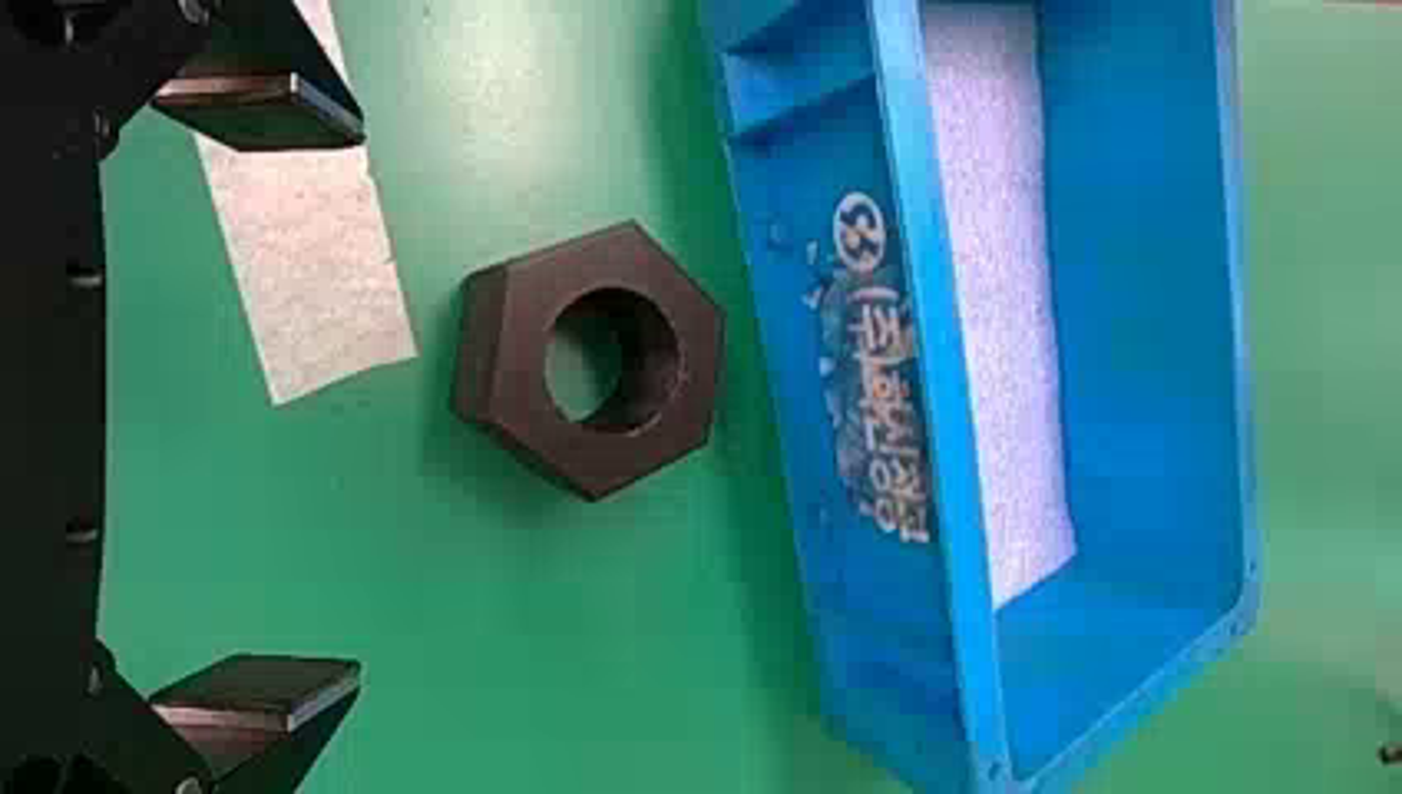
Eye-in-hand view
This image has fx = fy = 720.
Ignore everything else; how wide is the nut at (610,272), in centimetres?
9.9 centimetres
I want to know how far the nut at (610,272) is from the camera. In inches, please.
9.6 inches
